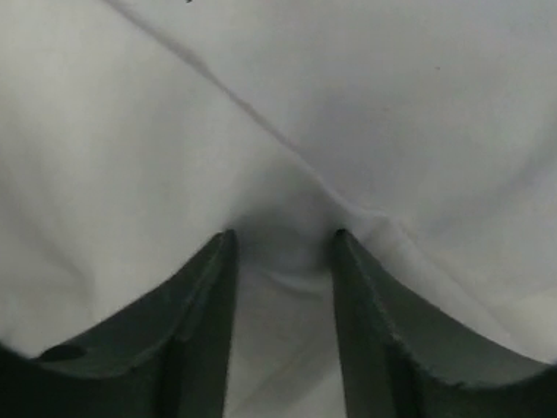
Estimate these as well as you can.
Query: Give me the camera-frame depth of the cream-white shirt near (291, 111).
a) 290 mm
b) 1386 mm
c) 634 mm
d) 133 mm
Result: d
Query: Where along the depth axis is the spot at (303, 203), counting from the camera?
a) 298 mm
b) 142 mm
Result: b
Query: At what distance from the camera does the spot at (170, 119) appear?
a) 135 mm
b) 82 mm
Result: a
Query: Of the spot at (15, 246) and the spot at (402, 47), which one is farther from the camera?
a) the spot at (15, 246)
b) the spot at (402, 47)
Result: a
